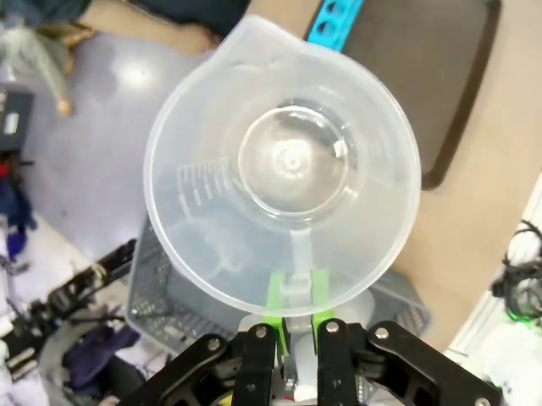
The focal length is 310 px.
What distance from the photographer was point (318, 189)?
0.614 ft

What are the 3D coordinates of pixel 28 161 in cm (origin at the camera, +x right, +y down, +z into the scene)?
(-202.4, -38.9, 195.4)

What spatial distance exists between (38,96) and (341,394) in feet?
8.99

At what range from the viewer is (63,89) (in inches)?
61.41

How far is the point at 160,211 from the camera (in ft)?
0.36

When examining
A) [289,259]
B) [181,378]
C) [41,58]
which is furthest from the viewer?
[41,58]

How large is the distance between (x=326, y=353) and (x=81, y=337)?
6.075 ft

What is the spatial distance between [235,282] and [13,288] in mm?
3718

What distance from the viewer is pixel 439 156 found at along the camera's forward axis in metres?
0.43

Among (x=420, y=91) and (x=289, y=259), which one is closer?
(x=289, y=259)

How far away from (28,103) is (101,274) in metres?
1.89

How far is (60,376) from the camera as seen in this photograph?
1.17m

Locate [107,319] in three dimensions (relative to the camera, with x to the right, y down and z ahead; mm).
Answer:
(-671, 452, 1067)

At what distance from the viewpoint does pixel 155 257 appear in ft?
1.73

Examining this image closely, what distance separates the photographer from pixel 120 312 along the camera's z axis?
172.2 cm

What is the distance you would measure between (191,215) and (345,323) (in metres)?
0.08

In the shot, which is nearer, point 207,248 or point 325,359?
point 325,359

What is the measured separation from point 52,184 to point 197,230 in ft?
7.90

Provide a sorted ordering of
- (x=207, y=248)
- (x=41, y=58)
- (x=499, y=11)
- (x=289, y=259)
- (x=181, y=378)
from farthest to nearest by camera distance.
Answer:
(x=41, y=58) > (x=499, y=11) > (x=289, y=259) > (x=207, y=248) > (x=181, y=378)

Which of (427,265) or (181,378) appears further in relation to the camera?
(427,265)

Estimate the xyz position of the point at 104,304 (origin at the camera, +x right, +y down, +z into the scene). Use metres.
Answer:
(-1.217, 0.703, 1.923)

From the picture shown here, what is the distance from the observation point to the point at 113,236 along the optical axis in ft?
5.91

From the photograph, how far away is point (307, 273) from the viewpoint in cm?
13.4
